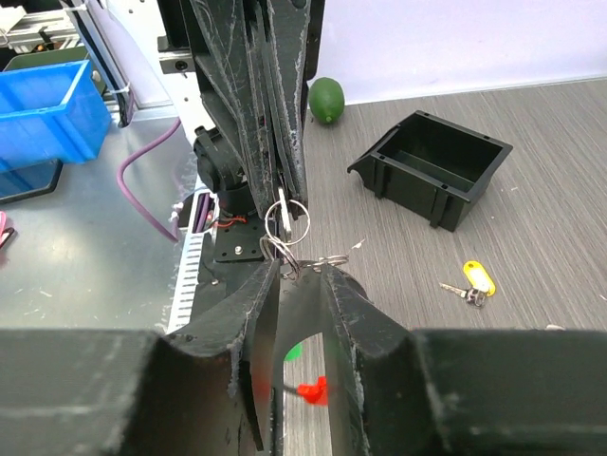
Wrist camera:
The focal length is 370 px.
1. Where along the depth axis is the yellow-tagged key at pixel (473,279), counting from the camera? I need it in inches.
about 17.4 in
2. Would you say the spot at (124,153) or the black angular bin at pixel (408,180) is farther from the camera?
the spot at (124,153)
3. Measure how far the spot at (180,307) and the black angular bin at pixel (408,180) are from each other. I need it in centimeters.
about 32.7 cm
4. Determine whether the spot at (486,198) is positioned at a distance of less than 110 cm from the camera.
yep
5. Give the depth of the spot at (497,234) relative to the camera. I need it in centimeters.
about 48.2 cm
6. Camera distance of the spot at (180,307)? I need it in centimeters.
about 46.1 cm
